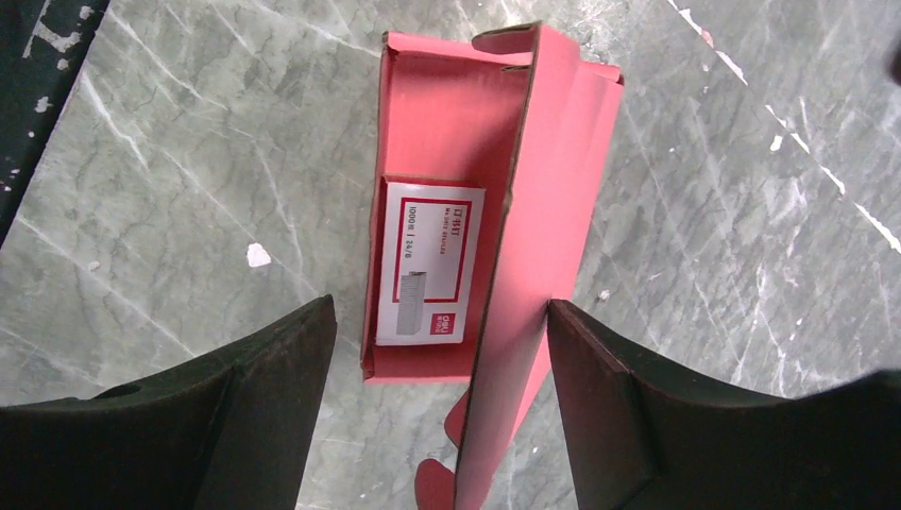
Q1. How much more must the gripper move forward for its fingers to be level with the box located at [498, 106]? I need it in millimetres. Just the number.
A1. 68

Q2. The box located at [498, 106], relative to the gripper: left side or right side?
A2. right

